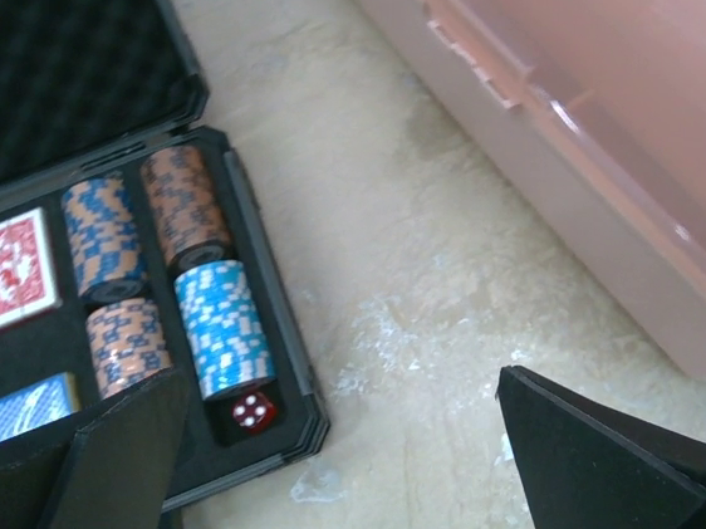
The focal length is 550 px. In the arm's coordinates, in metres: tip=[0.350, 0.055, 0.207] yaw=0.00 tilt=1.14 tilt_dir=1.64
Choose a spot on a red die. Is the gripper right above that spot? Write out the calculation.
Red die: pixel (254, 412)
Spot straight below the gripper: (392, 432)
Gap right in the picture ≈ -0.070 m
Gap up in the picture ≈ 0.007 m
Picture right, in the arm's axes = (cos(yaw), sin(yaw)) = (cos(0.00), sin(0.00)) = (1.000, 0.000)
Picture up, in the arm's axes = (-sin(yaw), cos(yaw)) = (0.000, 1.000)
Move = gap right · picture right + gap up · picture up = -0.070 · (1.000, 0.000) + 0.007 · (0.000, 1.000) = (-0.070, 0.007) m
New position = tip + move = (0.350, 0.055) + (-0.070, 0.007) = (0.280, 0.062) m
Length of the move = √((-0.070)² + 0.007²) = 0.070 m
Lined up (within 0.02 m)? 0.070 ≥ 0.02, so no
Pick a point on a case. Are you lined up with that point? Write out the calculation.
Case: pixel (6, 79)
Spot straight below the gripper: (392, 432)
Gap right in the picture ≈ -0.224 m
Gap up in the picture ≈ 0.201 m
Picture right, in the arm's axes = (cos(yaw), sin(yaw)) = (cos(0.00), sin(0.00)) = (1.000, 0.000)
Picture up, in the arm's axes = (-sin(yaw), cos(yaw)) = (0.000, 1.000)
Move = gap right · picture right + gap up · picture up = -0.224 · (1.000, 0.000) + 0.201 · (0.000, 1.000) = (-0.224, 0.201) m
New position = tip + move = (0.350, 0.055) + (-0.224, 0.201) = (0.126, 0.256) m
Length of the move = √((-0.224)² + 0.201²) = 0.301 m
Lined up (within 0.02 m)? 0.301 ≥ 0.02, so no
